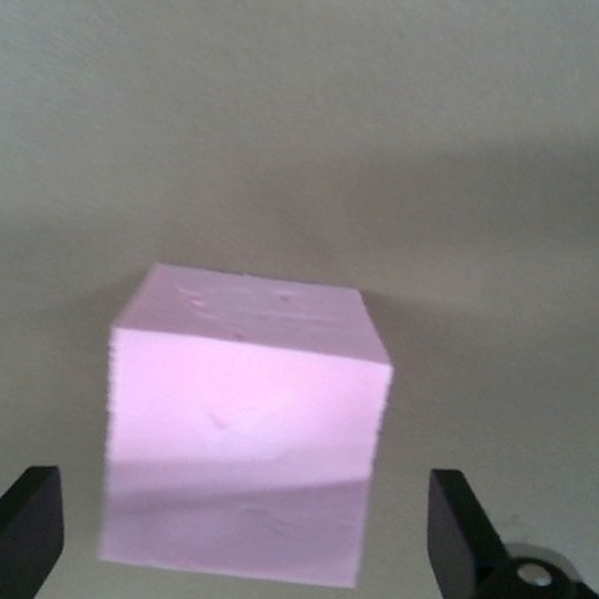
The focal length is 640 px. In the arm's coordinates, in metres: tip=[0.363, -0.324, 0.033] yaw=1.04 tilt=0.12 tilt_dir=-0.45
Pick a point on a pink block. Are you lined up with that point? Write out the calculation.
Pink block: pixel (248, 397)
Where the gripper would land: (244, 505)
Offset right in the image ≈ 0.003 m
Offset up in the image ≈ 0.038 m
Image right, in the arm's axes = (cos(yaw), sin(yaw)) = (cos(1.04), sin(1.04)) = (0.506, 0.862)
Image up, in the arm's axes = (-sin(yaw), cos(yaw)) = (-0.862, 0.506)
Move = offset right × image right + offset up × image up = 0.003 × (0.506, 0.862) + 0.038 × (-0.862, 0.506) = (-0.031, 0.022) m
Goal = tip + move = (0.363, -0.324) + (-0.031, 0.022) = (0.332, -0.302) m
Length of the move = √((-0.031)² + 0.022²) = 0.038 m
Lined up (within 0.02 m)? 0.038 ≥ 0.02, so no
